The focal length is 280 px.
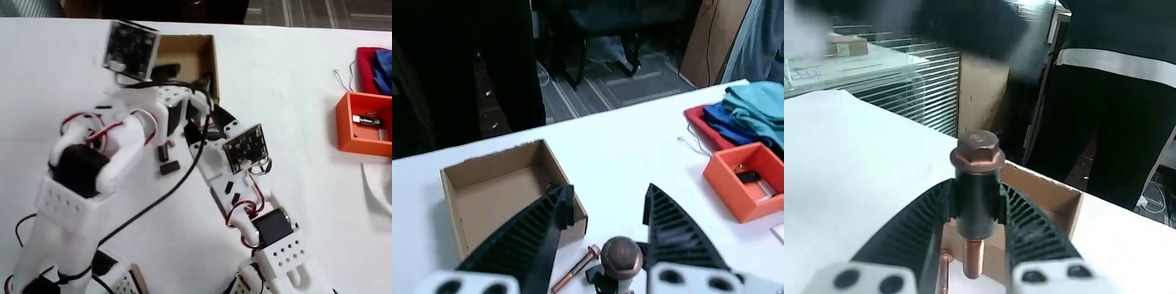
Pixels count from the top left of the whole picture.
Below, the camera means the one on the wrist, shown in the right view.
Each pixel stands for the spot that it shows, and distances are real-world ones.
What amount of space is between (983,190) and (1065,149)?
91.4 cm

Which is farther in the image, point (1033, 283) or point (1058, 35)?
point (1058, 35)

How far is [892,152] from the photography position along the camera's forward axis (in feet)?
1.674

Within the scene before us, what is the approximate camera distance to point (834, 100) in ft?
2.188

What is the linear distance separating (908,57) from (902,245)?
1.089 meters

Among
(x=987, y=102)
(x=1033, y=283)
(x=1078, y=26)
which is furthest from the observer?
(x=987, y=102)

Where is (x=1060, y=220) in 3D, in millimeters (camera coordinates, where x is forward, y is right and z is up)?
(410, 110, -108)

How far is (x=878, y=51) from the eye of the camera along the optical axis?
1.059 metres

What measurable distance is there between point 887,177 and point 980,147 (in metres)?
0.366

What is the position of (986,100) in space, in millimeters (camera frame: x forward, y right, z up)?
(1445, 4, 246)

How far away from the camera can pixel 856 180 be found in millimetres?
427

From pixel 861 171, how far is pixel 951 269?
23.2cm

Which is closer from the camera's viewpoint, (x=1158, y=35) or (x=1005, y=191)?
(x=1005, y=191)

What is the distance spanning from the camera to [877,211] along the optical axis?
37.8 centimetres

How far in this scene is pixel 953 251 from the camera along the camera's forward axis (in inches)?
12.99

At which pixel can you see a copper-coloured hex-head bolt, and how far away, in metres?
[977, 154], 0.120 metres

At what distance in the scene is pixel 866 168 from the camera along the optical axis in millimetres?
458

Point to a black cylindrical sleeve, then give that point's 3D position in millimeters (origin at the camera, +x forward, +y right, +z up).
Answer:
[977, 211], at (131, -4, -31)

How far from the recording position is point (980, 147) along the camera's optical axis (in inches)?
4.65
